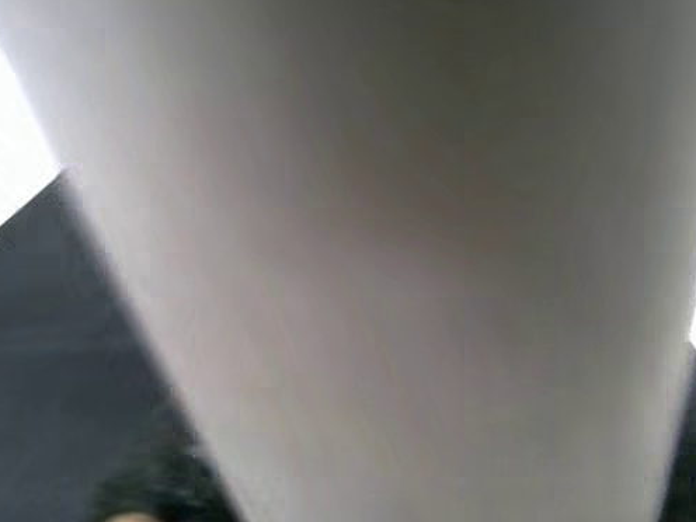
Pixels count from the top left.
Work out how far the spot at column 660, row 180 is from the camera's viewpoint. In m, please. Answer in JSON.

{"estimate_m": 0.043}

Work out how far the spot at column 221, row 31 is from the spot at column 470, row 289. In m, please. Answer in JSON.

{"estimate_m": 0.026}

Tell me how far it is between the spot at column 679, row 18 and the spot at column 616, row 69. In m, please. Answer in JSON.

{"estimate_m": 0.005}

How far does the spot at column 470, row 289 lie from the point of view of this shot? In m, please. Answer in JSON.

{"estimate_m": 0.044}

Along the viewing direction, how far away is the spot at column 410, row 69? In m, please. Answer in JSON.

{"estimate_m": 0.038}

